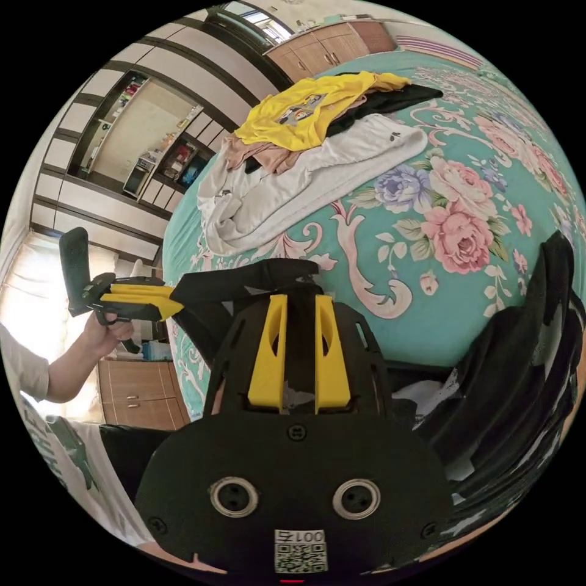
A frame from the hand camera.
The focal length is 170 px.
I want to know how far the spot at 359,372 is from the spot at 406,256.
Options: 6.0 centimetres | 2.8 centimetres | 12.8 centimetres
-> 12.8 centimetres
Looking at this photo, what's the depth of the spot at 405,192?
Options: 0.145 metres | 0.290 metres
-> 0.145 metres
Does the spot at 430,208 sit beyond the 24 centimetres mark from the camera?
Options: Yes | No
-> No
